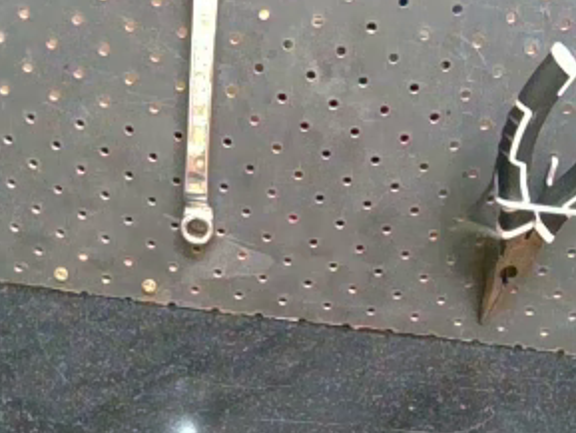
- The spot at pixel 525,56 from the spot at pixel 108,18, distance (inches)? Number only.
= 8.0
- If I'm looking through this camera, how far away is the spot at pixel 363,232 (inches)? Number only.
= 14.1
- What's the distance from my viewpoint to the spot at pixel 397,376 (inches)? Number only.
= 13.7
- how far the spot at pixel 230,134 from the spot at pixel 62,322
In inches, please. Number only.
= 5.6
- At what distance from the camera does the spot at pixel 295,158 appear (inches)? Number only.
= 13.5
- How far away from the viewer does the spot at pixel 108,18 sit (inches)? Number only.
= 12.6
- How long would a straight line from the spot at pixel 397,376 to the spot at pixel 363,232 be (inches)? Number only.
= 3.2
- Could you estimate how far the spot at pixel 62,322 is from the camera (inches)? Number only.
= 14.1
